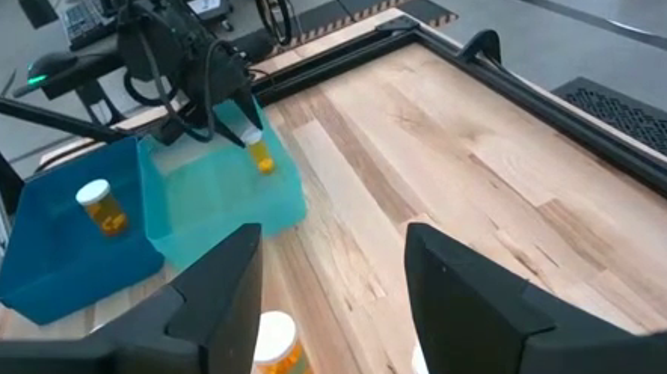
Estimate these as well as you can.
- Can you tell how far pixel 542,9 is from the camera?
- 3.031 metres.
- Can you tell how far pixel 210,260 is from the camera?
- 0.086 metres.
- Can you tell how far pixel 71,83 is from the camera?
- 1.131 metres.
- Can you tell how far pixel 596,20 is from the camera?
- 2.788 metres.
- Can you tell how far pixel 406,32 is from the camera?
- 0.888 metres.
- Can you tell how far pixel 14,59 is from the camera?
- 3.840 metres.
